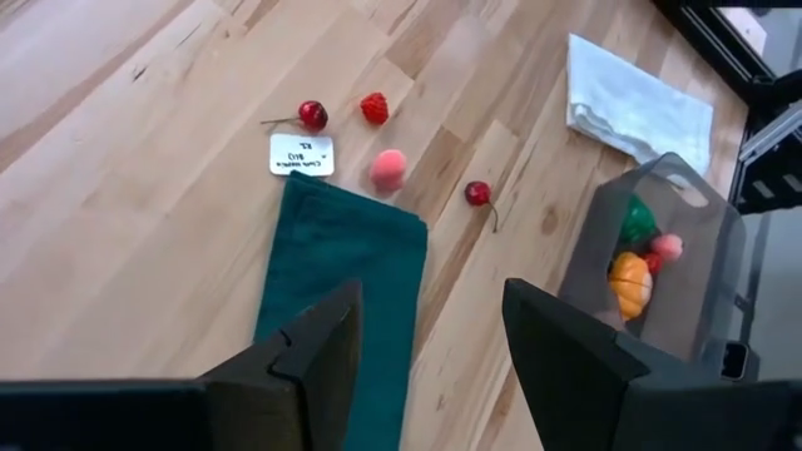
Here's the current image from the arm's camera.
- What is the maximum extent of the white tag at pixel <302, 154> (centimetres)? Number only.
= 5.1
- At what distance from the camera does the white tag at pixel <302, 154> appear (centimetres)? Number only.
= 33.0
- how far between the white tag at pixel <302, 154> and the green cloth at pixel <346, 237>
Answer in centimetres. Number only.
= 7.7
